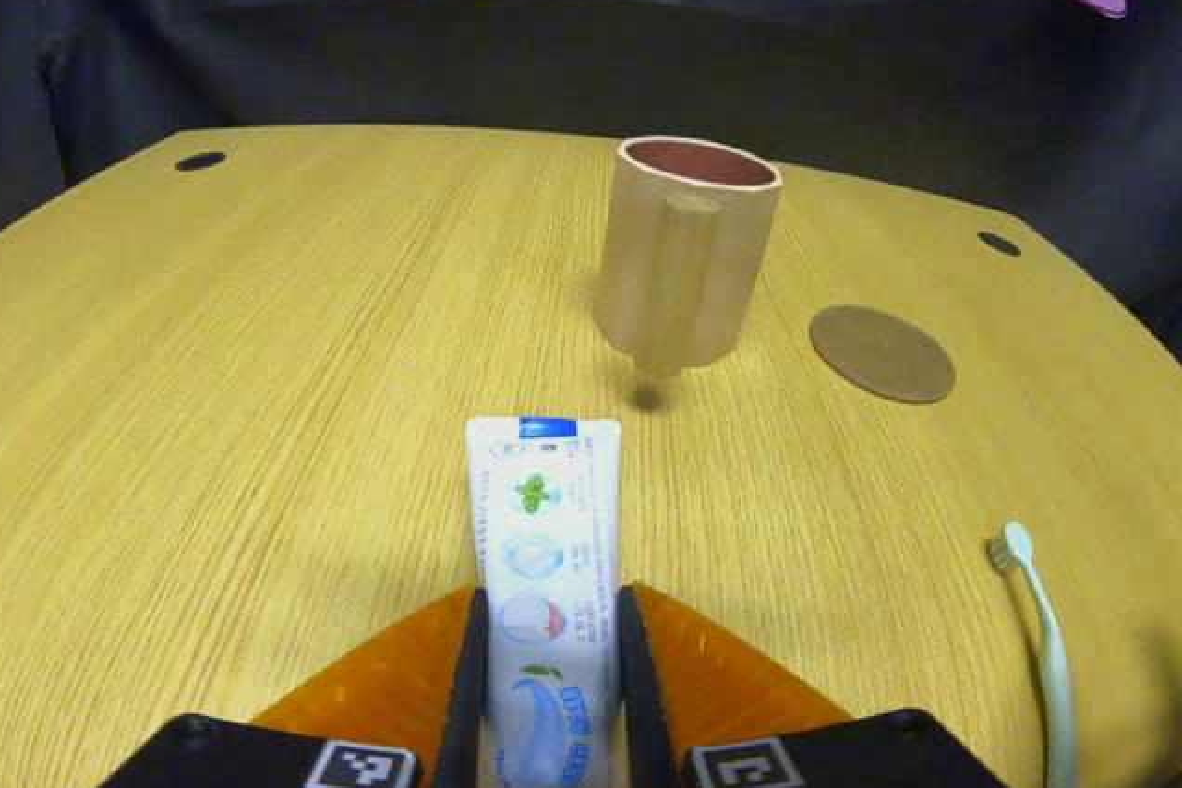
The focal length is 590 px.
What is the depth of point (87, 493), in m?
0.165
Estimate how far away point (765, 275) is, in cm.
33.7
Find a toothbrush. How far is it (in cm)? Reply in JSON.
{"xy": [1011, 547], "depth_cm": 16.4}
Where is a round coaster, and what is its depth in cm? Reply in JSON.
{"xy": [870, 344], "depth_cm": 28.6}
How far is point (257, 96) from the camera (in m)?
0.536
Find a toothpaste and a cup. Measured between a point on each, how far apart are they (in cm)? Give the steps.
Toothpaste: at (542, 464), depth: about 13.0 cm
Cup: at (682, 266), depth: about 19.4 cm
Gap across the image: about 7.7 cm
Depth gap = 19.4 - 13.0 = 6.4 cm
Straight-line distance = sqrt(gap across the image^2 + depth gap^2) = sqrt(7.7^2 + 6.4^2) = 10.0 cm
